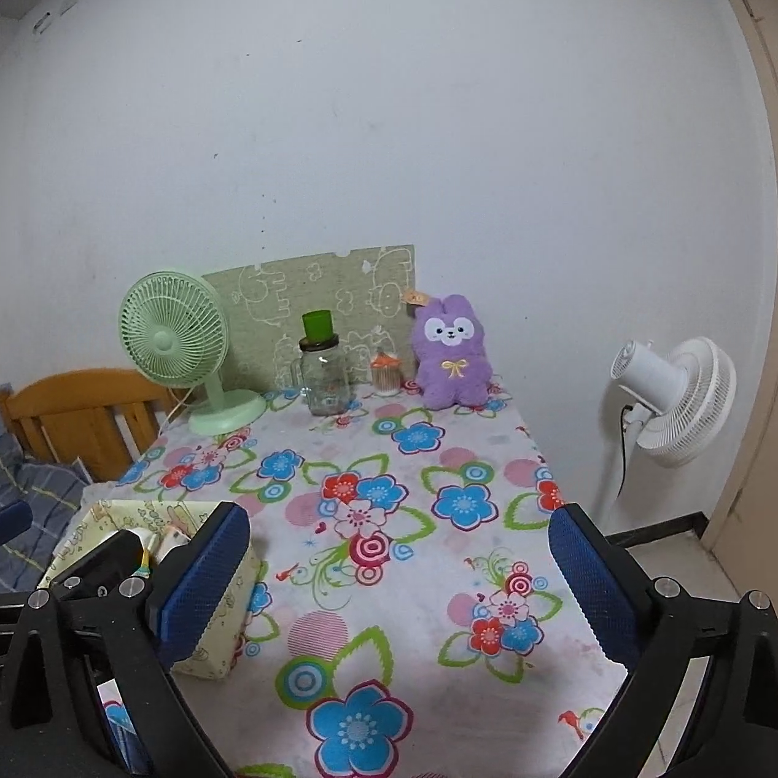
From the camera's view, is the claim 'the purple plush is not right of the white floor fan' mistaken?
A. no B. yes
A. no
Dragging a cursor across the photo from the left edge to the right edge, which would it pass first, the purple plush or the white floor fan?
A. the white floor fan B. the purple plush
B. the purple plush
